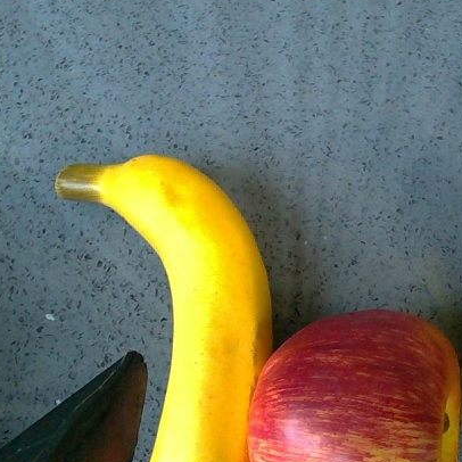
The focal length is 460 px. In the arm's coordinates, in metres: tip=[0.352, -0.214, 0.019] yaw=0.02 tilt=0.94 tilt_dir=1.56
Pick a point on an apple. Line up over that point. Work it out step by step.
Apple: at (354, 430)
Spot straight below the gripper: (309, 389)
Error right in the image ~ 0.011 m
Error up in the image ~ -0.011 m
Image right, in the arm's axes = (cos(yaw), sin(yaw)) = (cos(0.02), sin(0.02)) = (1.000, 0.020)
Image up, in the arm's axes = (-sin(yaw), cos(yaw)) = (-0.020, 1.000)
Move = error right * image right + error up * image up = 0.011 * (1.000, 0.020) + (-0.011) * (-0.020, 1.000) = (0.011, -0.011) m
Goal = tip + move = (0.352, -0.214) + (0.011, -0.011) = (0.363, -0.225) m
Distance to move = sqrt(0.011**2 + (-0.011)**2) = 0.016 m
Lined up before moving (within 0.02 m)? 0.016 < 0.02, so yes
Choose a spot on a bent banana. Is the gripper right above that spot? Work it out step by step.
Bent banana: at (212, 336)
Spot straight below the gripper: (309, 389)
Error right in the image ~ -0.033 m
Error up in the image ~ 0.023 m
Image right, in the arm's axes = (cos(yaw), sin(yaw)) = (cos(0.02), sin(0.02)) = (1.000, 0.020)
Image up, in the arm's axes = (-sin(yaw), cos(yaw)) = (-0.020, 1.000)
Move = error right * image right + error up * image up = -0.033 * (1.000, 0.020) + 0.023 * (-0.020, 1.000) = (-0.033, 0.022) m
Goal = tip + move = (0.352, -0.214) + (-0.033, 0.022) = (0.319, -0.192) m
Distance to move = sqrt((-0.033)**2 + 0.022**2) = 0.040 m
Lined up (within 0.02 m)? 0.040 >= 0.02, so no
